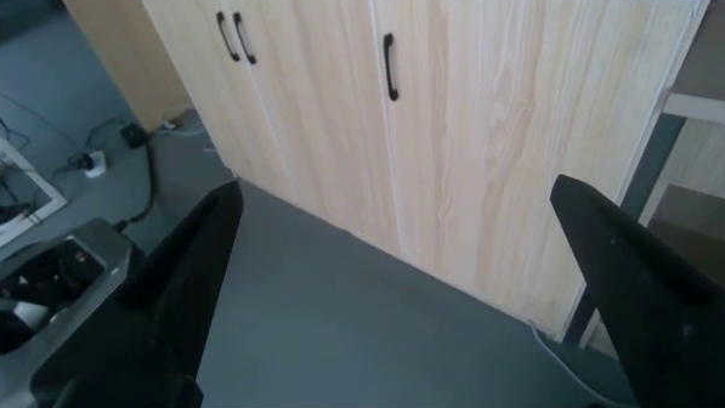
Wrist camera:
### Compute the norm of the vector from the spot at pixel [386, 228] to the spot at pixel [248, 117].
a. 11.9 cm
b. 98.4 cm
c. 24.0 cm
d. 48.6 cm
d

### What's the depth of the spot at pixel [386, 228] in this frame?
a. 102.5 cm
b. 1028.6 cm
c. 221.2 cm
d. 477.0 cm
a

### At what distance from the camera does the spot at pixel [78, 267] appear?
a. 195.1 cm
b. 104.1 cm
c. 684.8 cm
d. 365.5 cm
b

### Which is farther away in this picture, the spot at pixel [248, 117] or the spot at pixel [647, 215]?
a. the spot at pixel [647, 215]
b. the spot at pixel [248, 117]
b

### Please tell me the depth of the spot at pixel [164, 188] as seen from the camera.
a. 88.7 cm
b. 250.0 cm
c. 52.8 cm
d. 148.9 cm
d

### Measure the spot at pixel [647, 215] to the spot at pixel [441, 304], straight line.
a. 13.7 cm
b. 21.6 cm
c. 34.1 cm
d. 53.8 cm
d

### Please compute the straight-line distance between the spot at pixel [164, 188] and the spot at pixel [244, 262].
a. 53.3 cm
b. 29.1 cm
a

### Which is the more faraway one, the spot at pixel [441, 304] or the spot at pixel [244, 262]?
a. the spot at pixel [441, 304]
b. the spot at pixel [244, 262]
b

